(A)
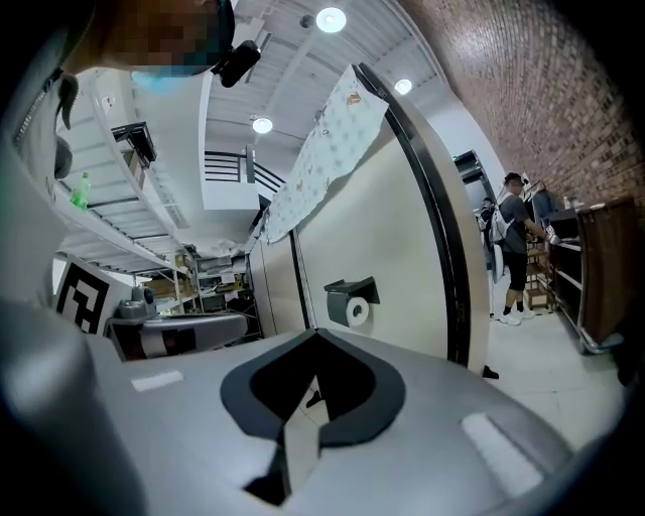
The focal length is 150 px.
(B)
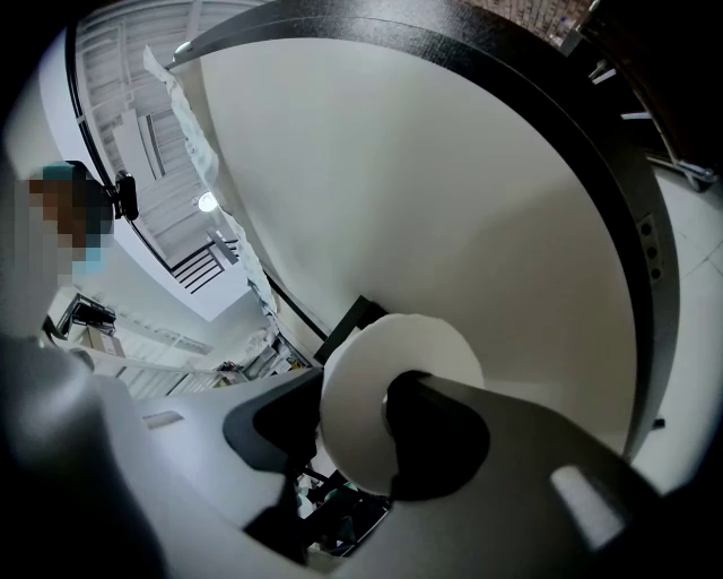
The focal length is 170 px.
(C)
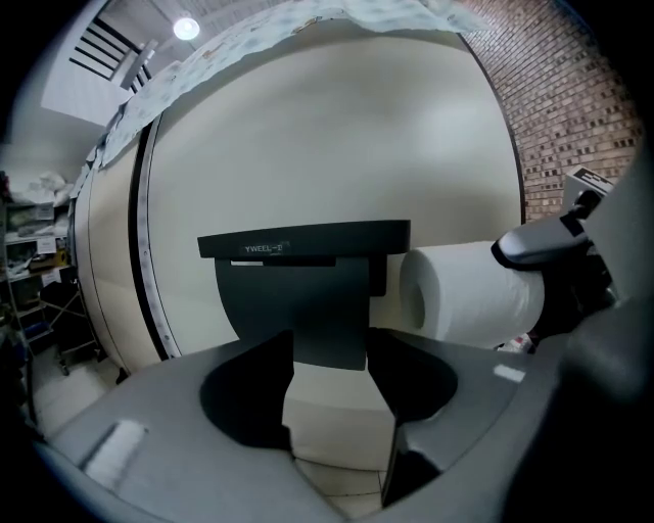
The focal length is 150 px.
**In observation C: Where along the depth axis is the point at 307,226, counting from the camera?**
9 cm

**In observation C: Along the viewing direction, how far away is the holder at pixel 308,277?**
10 cm

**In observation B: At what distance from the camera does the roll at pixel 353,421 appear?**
7 cm

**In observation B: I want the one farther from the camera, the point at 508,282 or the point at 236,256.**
The point at 236,256

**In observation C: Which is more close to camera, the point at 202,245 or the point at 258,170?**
The point at 202,245

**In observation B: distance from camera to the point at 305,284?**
46 cm

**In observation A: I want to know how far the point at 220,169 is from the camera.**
266 cm

